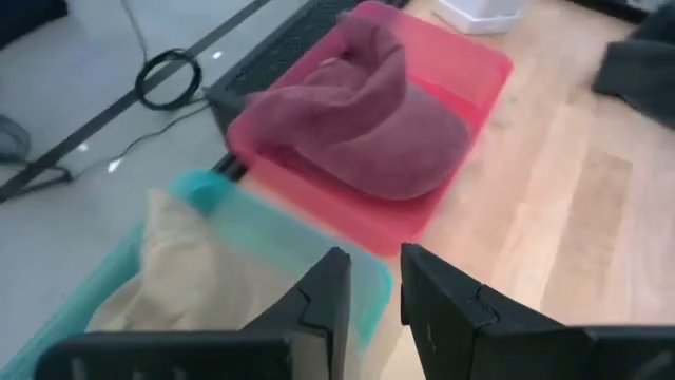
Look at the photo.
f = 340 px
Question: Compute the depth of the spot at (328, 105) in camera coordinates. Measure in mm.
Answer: approximately 278 millimeters

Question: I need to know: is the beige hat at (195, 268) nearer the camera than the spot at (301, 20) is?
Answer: yes

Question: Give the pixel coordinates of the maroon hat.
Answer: (363, 120)

